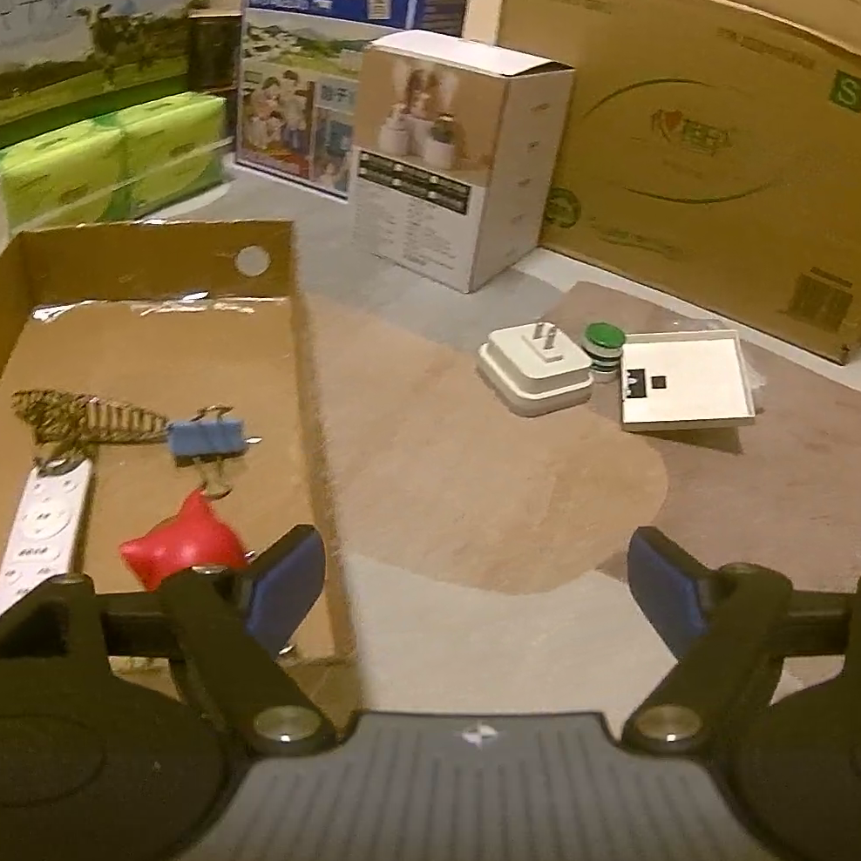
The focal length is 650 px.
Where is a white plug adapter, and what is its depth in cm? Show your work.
Location: (537, 367)
Opposite edges: (484, 378), (590, 359)
Size in pixels = √((590 − 484)² + (378 − 359)²) = 108 px
Physical size ≈ 7.1 cm
Depth = focal length × physical size ÷ size in pixels = 650 × 7.1 ÷ 108 = 42.7 cm
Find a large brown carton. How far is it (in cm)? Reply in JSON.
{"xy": [745, 159], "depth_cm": 49.0}
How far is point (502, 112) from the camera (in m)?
0.434
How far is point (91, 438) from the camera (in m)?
0.320
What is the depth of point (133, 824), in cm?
4.1
